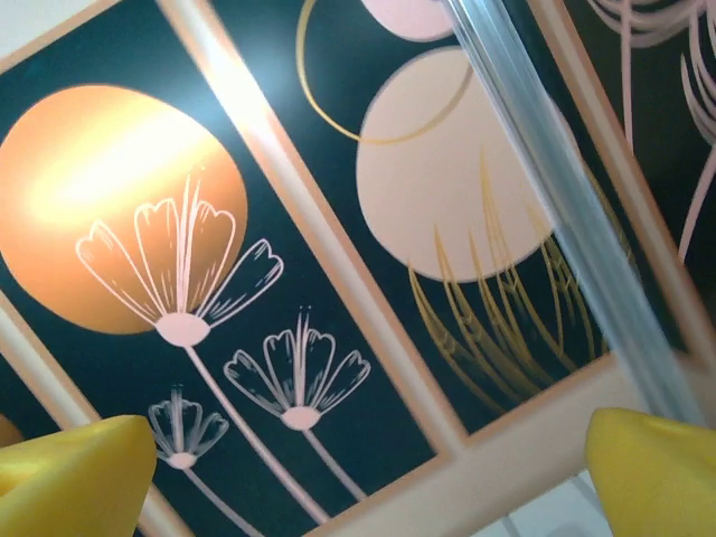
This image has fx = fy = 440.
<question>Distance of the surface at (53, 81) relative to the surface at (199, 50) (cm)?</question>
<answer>approx 14.8 centimeters</answer>
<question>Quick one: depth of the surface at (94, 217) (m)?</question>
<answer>0.470 meters from the camera.</answer>
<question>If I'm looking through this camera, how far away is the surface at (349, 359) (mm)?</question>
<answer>Roughly 522 millimeters from the viewpoint.</answer>
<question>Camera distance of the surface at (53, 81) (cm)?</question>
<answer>It's about 43.8 centimeters away.</answer>
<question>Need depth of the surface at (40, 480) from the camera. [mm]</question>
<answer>Close to 67 millimeters.</answer>
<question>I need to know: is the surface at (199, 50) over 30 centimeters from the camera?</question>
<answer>Yes.</answer>
